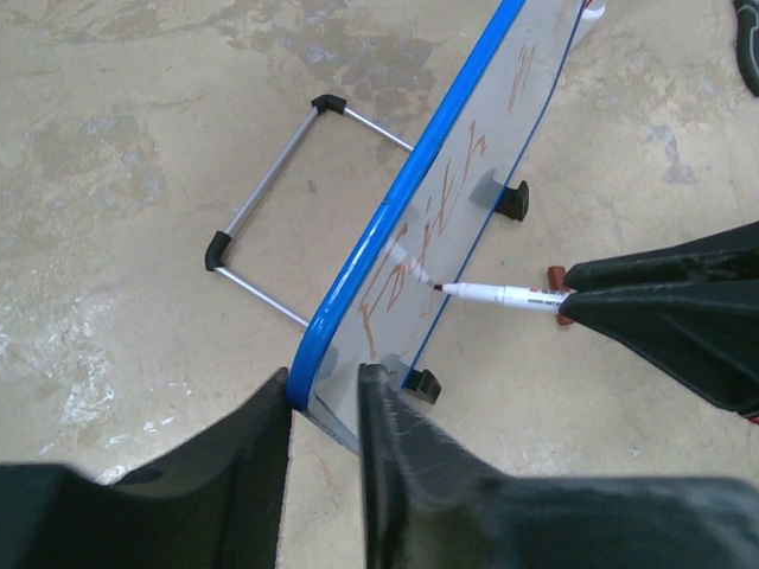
<question>what sideways move puts the gripper in line with the white marker at (517, 296)?</question>
<answer>right by 77 mm</answer>
<question>How far forward along the tool axis does the white marker at (517, 296) sit relative to the gripper's fingertips?</question>
<answer>approximately 65 mm</answer>
